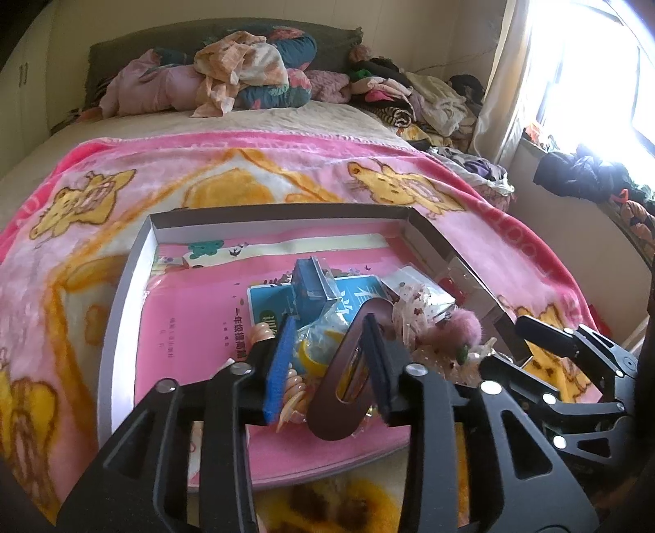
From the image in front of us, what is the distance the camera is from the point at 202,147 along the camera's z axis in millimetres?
399

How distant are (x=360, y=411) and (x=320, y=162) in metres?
0.42

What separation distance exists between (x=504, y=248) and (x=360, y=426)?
37.0cm

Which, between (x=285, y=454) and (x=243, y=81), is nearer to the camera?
(x=285, y=454)

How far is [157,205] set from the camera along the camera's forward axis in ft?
0.88

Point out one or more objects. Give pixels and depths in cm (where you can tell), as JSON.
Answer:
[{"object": "brown oval hair clip", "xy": [347, 369], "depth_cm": 13.7}, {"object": "blue carton", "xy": [310, 280], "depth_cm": 18.0}, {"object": "spiral hair tie", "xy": [293, 383]}]

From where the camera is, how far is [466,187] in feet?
1.65

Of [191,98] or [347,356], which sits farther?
[191,98]

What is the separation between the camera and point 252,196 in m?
0.32

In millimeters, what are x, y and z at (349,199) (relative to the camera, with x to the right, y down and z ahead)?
(34, -90, 367)

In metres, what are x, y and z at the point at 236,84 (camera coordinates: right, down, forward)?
(-0.357, -0.694, 0.767)

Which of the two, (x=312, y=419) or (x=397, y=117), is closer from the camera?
(x=312, y=419)

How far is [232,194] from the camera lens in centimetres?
31.1

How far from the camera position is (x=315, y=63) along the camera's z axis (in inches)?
54.11

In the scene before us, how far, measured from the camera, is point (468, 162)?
1175 mm

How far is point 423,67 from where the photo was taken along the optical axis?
5.205ft

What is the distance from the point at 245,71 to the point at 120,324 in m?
1.03

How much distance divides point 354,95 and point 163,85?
3.730 feet
